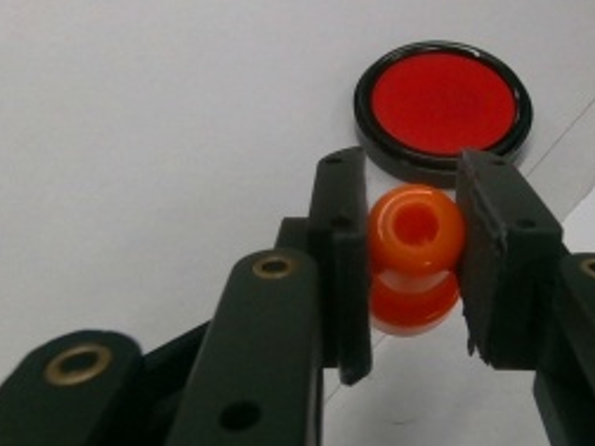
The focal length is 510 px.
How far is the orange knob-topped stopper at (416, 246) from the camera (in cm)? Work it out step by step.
Physical span ≈ 3.2 cm
Endpoints: (416, 185), (416, 333)
Span in the image = 333 - 185 = 148 px
Depth = focal length × physical span / span in the image = 510 × 3.2 / 148 = 11.0 cm
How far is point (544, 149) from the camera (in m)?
0.201
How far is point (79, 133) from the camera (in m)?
0.201
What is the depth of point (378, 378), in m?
0.154
